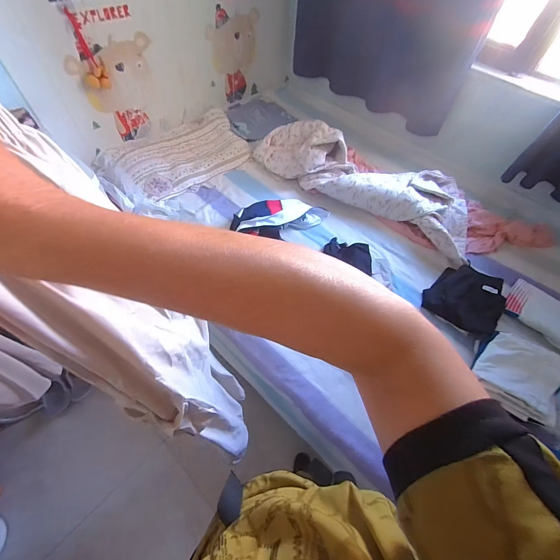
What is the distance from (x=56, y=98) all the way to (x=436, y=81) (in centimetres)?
167.9

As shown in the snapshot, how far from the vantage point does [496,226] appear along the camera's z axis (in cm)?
119.5

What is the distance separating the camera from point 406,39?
1347 millimetres

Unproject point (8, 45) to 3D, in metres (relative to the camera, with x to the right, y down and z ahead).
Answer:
(-0.939, -0.812, 0.959)

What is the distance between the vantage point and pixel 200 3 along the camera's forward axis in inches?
50.77

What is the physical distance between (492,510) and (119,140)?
177.5 cm

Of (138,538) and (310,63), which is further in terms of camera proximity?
(310,63)

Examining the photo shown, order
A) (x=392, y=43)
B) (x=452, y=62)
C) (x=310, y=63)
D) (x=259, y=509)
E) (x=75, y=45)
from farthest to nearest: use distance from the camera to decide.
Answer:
1. (x=310, y=63)
2. (x=392, y=43)
3. (x=452, y=62)
4. (x=75, y=45)
5. (x=259, y=509)

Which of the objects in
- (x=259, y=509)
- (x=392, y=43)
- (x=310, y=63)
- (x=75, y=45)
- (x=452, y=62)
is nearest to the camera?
(x=259, y=509)

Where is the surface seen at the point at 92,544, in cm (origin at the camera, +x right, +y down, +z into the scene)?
(-71.6, 101.1, 105.9)

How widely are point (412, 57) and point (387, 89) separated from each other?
0.179 metres

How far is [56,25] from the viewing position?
1.018 meters

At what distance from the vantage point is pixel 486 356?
2.928ft

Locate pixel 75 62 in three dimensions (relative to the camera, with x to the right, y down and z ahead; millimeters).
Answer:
(-823, -875, 1116)

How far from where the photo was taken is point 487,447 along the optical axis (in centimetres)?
14.2

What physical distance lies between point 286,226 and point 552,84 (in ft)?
3.710

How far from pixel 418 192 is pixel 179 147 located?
3.972 feet

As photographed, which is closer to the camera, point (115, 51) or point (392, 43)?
point (115, 51)

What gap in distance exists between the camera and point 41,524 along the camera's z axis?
3.437 ft

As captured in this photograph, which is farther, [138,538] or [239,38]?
[239,38]

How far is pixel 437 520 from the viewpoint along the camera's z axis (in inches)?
5.55

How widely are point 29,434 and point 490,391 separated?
1765 millimetres

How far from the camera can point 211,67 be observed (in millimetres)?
1516
